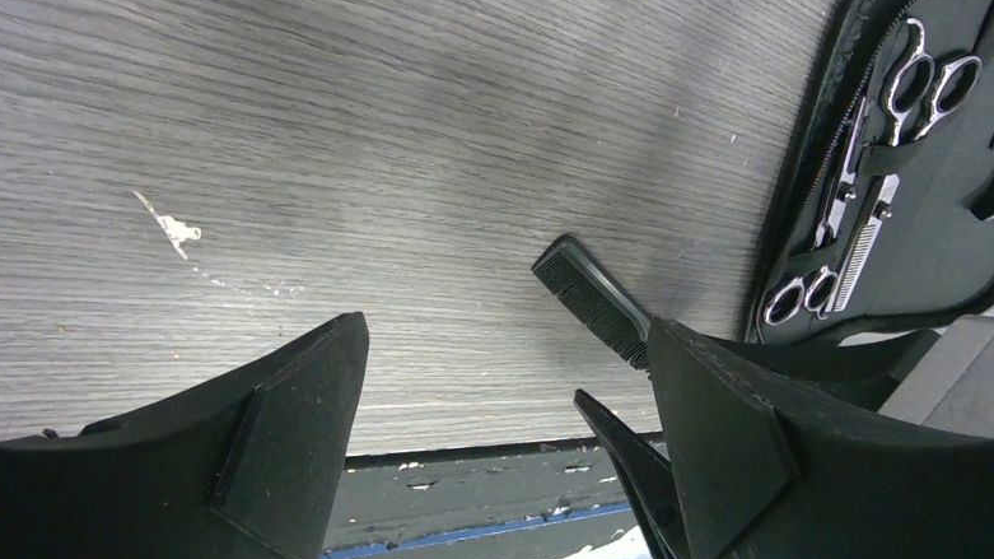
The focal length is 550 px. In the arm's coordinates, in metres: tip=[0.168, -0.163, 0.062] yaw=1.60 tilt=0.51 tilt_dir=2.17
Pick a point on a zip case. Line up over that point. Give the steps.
Zip case: at (910, 226)
Where the gripper would land: (440, 234)
Gap right in the image ≈ 0.265 m
Gap up in the image ≈ -0.056 m
Image right, in the arm's axes = (cos(yaw), sin(yaw)) = (cos(1.60), sin(1.60)) = (-0.029, 1.000)
Image up, in the arm's axes = (-sin(yaw), cos(yaw)) = (-1.000, -0.029)
Move = gap right * image right + gap up * image up = 0.265 * (-0.029, 1.000) + (-0.056) * (-1.000, -0.029) = (0.048, 0.267) m
Goal = tip + move = (0.168, -0.163) + (0.048, 0.267) = (0.216, 0.104) m
Length of the move = sqrt(0.048^2 + 0.267^2) = 0.271 m
Lined up before moving (within 0.02 m)? 0.271 >= 0.02, so no
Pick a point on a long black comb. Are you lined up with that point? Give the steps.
Long black comb: at (569, 271)
Where the gripper would land: (440, 234)
Gap right in the image ≈ 0.050 m
Gap up in the image ≈ -0.027 m
Image right, in the arm's axes = (cos(yaw), sin(yaw)) = (cos(1.60), sin(1.60)) = (-0.029, 1.000)
Image up, in the arm's axes = (-sin(yaw), cos(yaw)) = (-1.000, -0.029)
Move = gap right * image right + gap up * image up = 0.050 * (-0.029, 1.000) + (-0.027) * (-1.000, -0.029) = (0.026, 0.051) m
Goal = tip + move = (0.168, -0.163) + (0.026, 0.051) = (0.194, -0.112) m
Length of the move = sqrt(0.026^2 + 0.051^2) = 0.057 m
Lined up (within 0.02 m)? 0.057 >= 0.02, so no
